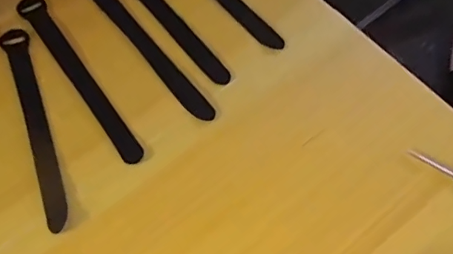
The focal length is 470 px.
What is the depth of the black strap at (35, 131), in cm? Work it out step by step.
Opposite edges: (11, 30), (63, 229)
Real size ≈ 16.9 cm
Apparent size = sqrt((63 - 11)^2 + (229 - 30)^2) = 206 px
Distance from the camera = focal length * real size / apparent size = 470 * 16.9 / 206 = 38.6 cm
